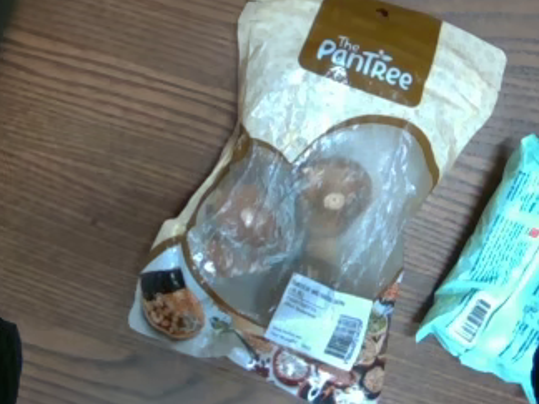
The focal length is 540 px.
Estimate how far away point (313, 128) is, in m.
0.288
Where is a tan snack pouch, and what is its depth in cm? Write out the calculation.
Pixel: (267, 286)
Edges: (246, 368), (389, 3)
Size in pixels = sqrt((389 - 246)**2 + (368 - 3)**2) = 392 px
Actual size ~ 21.9 cm
Distance from the camera = focal length * actual size / size in pixels = 540 * 21.9 / 392 = 30.2 cm
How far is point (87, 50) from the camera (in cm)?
32.3
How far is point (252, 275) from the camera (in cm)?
28.5
